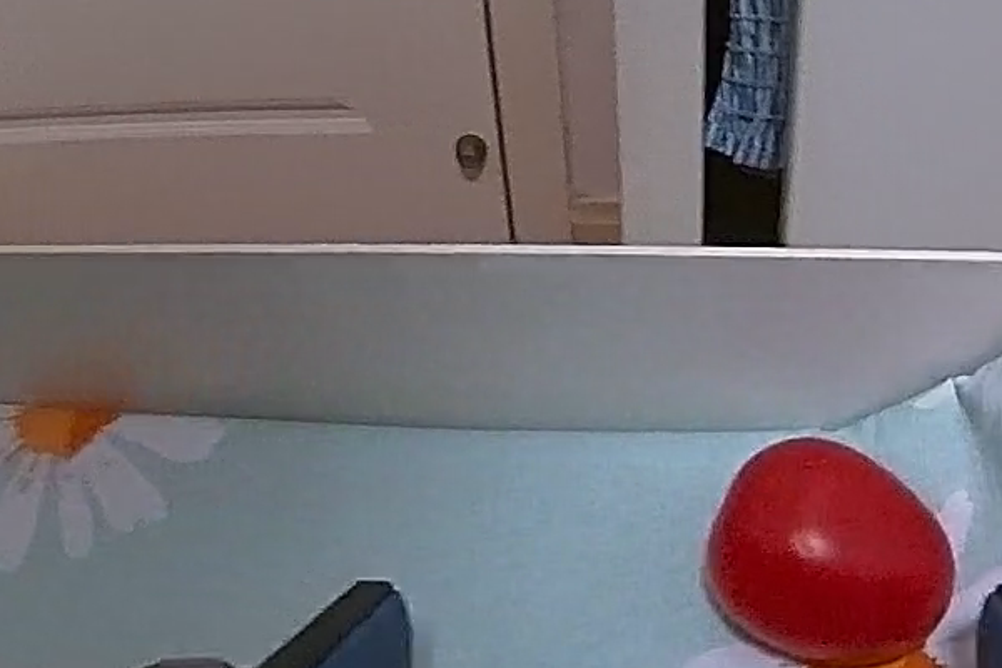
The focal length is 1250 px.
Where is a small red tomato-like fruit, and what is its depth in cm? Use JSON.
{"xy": [830, 561], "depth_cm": 16.7}
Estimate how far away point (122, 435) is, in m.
0.204
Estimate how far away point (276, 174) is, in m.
1.269
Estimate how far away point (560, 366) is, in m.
0.198
